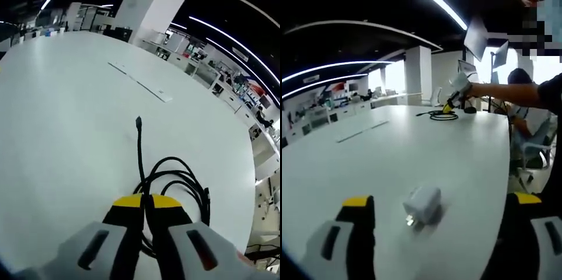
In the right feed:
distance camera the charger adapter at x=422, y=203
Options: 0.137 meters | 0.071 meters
0.137 meters
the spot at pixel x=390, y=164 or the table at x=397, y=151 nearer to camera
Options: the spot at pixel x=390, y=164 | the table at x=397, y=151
the spot at pixel x=390, y=164
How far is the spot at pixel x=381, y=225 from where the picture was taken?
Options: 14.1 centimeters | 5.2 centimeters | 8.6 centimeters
14.1 centimeters
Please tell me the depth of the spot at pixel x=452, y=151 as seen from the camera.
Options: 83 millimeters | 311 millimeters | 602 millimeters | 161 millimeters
311 millimeters
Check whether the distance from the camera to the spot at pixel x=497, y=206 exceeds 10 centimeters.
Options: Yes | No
Yes
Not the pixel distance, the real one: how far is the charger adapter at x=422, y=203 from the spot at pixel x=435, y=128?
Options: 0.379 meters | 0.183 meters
0.379 meters
